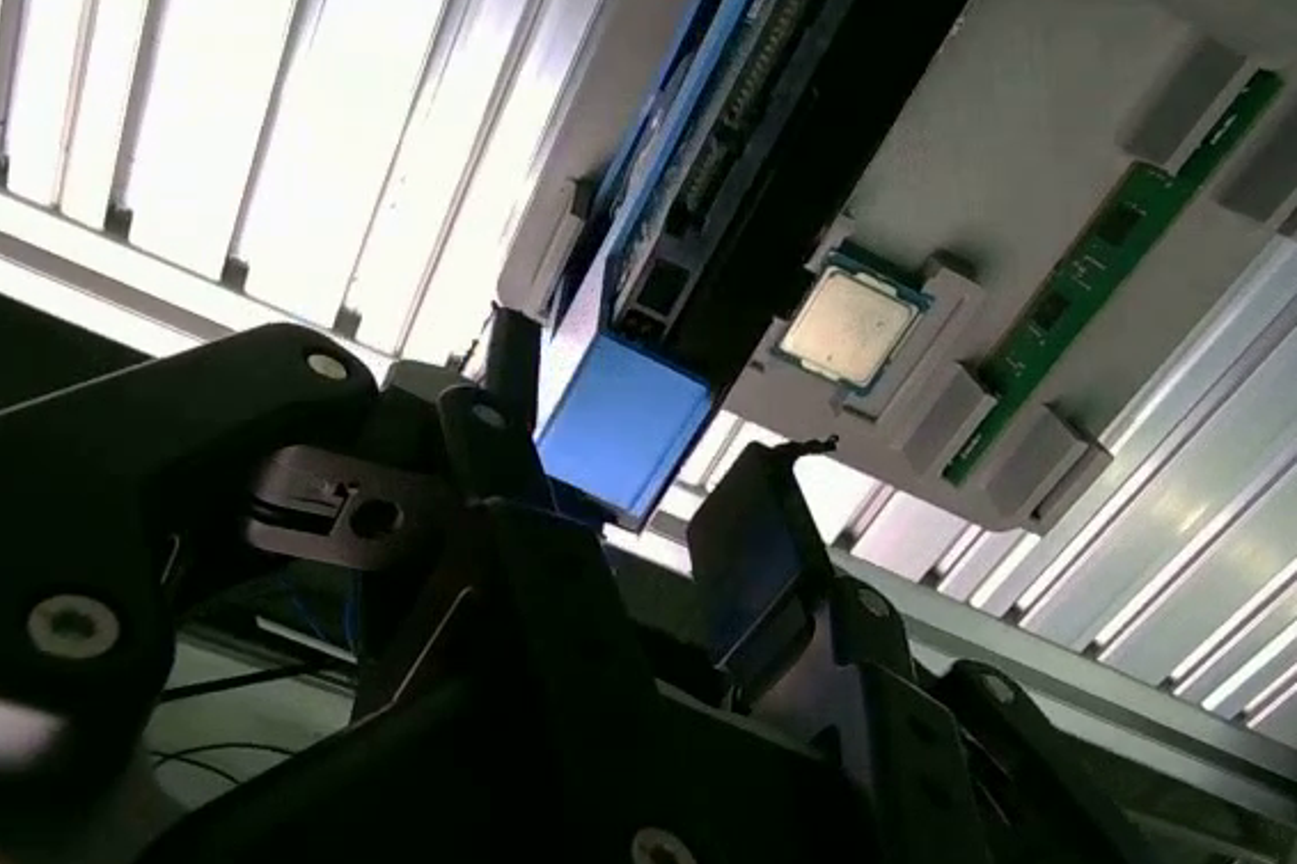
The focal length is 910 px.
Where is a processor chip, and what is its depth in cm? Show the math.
Location: (851, 321)
Edges: (821, 374), (876, 282)
Apparent size = √((876 − 821)² + (374 − 282)²) = 107 px
Physical size ≈ 3.2 cm
Depth = focal length × physical size ÷ apparent size = 910 × 3.2 ÷ 107 = 27.2 cm
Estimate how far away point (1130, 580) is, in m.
0.344
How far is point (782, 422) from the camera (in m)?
0.309
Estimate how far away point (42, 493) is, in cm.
7.2
